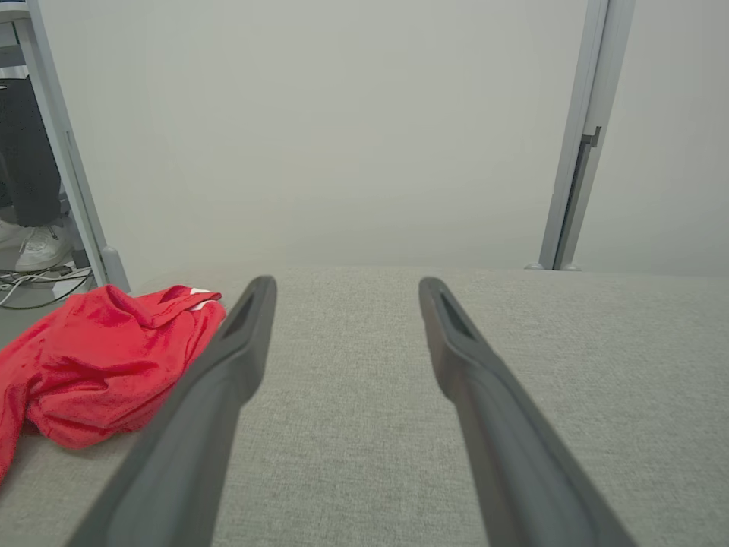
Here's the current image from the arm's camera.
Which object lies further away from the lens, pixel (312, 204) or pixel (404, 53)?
Pixel (312, 204)
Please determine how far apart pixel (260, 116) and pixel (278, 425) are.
About 604 mm
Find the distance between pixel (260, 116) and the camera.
About 685 mm
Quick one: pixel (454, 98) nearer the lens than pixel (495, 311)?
No
